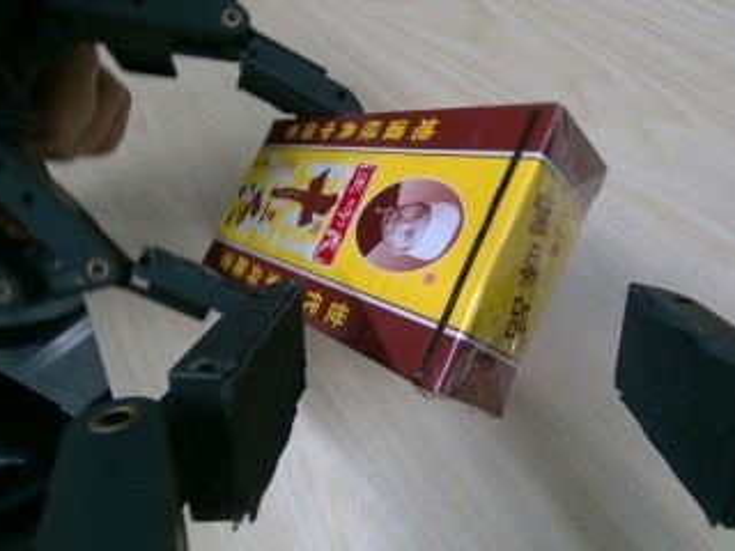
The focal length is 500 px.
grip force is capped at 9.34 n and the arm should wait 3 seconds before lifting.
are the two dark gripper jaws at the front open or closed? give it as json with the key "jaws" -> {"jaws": "open"}
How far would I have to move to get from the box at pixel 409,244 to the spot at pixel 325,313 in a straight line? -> 2.7 cm
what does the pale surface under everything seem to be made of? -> light wood or wood-look laminate
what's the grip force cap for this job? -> the grip force is capped at 9.34 n.
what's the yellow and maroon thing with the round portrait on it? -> it's a box with chinese writing on it, apparently some kind of packaged product.
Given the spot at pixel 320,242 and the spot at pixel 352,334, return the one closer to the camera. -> the spot at pixel 352,334
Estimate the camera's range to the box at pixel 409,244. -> 10.7 cm
